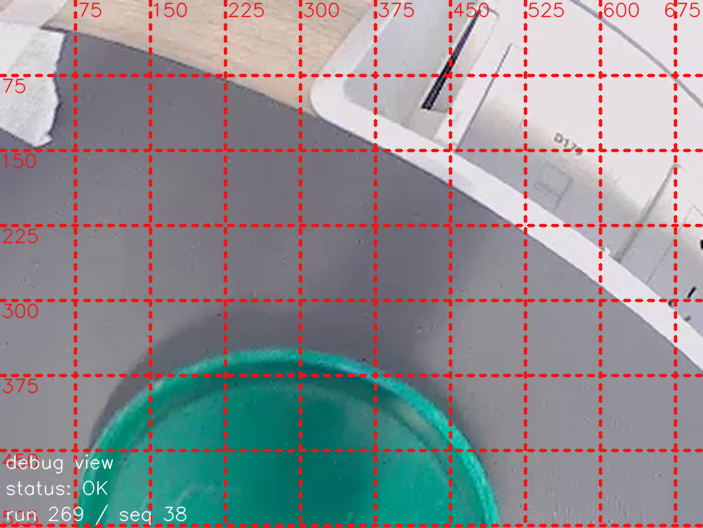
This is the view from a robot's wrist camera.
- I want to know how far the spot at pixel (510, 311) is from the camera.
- 0.109 meters
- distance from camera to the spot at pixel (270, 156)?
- 0.113 meters
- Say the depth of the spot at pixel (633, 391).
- 0.107 meters
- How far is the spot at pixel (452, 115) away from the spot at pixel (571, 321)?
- 0.053 meters
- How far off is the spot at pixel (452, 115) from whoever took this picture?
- 0.125 meters
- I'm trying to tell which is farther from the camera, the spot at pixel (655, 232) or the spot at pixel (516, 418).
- The spot at pixel (655, 232)
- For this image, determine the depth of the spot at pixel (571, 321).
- 0.109 meters
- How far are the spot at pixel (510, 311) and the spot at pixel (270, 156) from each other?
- 0.056 meters
